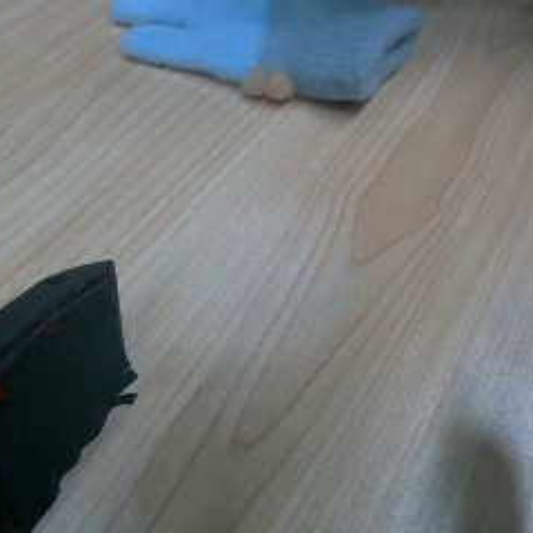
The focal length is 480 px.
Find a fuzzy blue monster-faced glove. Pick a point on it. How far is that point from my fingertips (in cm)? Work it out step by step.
Where the fingertips would meet: at (347, 298), depth: about 11.4 cm
Fuzzy blue monster-faced glove: at (312, 49), depth: about 17.1 cm
Forward = object depth - fingertip depth = 17.1 - 11.4 = 5.7 cm
Right of the fingertips: about -0.8 cm
Down from the fingertips: about -8.5 cm
Straight-line distance = sqrt(forward^2 + right^2 + down^2) = sqrt(5.7^2 + (-0.8)^2 + (-8.5)^2) = 10.3 cm
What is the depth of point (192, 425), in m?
0.109
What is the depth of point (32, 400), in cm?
6.5
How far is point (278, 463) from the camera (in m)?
0.105
